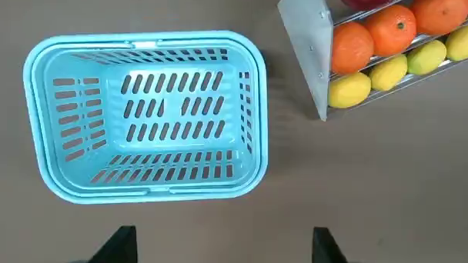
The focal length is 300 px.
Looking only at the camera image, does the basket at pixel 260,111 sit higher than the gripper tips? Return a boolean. True.
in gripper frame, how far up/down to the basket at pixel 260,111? Move 1.9 in up.
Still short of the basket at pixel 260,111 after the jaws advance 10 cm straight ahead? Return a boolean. True
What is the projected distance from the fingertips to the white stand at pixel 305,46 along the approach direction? About 14.2 in.
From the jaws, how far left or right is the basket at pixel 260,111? About 1.1 in to the right.
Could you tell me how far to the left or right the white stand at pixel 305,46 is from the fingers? Just about 4.2 in to the right.
